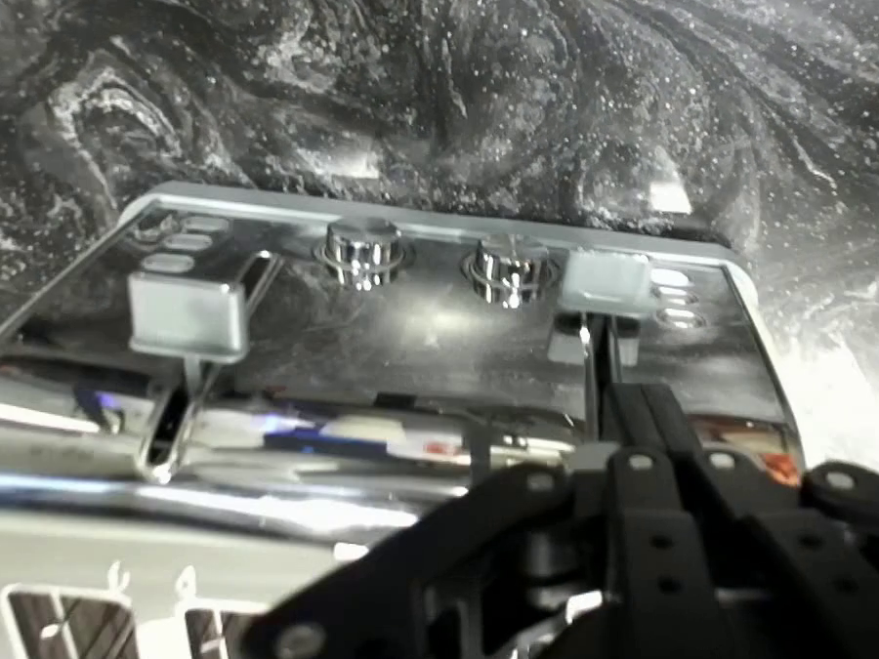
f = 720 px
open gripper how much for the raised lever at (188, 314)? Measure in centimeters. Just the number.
3.1
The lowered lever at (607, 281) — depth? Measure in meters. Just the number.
0.272
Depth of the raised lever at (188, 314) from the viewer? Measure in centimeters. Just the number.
19.4
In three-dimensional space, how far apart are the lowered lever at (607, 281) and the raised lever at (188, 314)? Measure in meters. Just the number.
0.148
